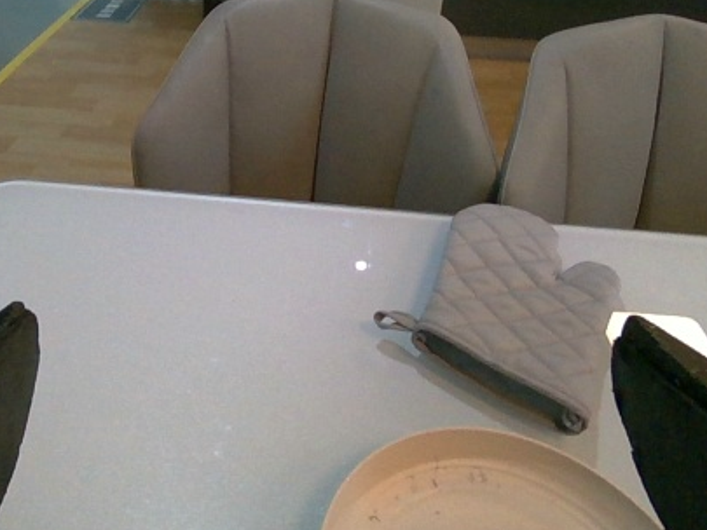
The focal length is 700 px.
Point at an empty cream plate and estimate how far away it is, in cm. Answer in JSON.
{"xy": [486, 525], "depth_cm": 43.4}
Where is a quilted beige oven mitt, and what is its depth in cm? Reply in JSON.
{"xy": [512, 307], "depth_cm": 58.5}
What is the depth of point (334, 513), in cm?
41.6
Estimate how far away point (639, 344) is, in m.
0.094
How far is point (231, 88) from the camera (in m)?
0.919
